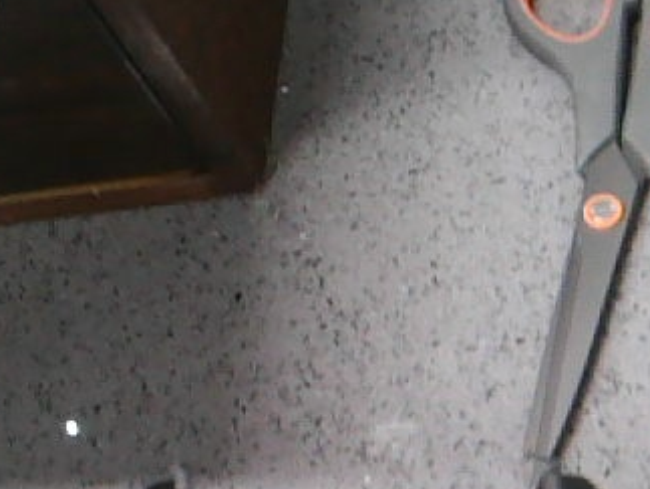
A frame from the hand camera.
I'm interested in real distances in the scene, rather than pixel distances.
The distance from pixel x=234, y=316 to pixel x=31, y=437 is 73mm.
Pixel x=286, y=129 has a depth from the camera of 344mm.
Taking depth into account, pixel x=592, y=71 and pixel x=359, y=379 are 118mm apart.
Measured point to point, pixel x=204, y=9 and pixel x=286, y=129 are 58mm apart.
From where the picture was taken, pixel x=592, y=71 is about 303mm away.
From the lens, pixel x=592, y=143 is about 290mm away.
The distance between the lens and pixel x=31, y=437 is 309mm.
